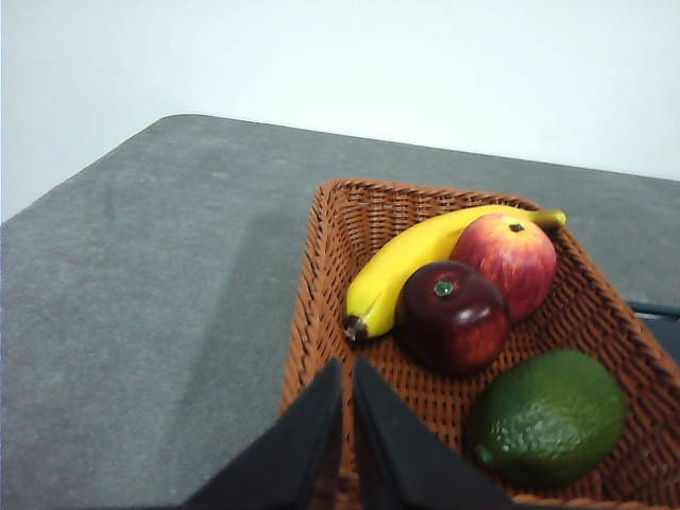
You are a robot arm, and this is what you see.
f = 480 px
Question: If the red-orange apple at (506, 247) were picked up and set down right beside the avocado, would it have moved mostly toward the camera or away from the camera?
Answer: Toward the camera

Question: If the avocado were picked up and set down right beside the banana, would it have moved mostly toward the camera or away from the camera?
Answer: Away from the camera

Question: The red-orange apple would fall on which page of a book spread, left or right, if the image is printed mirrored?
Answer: Left

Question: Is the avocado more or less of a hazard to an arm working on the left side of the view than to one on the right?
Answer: Less

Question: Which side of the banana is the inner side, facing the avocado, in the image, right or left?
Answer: Right

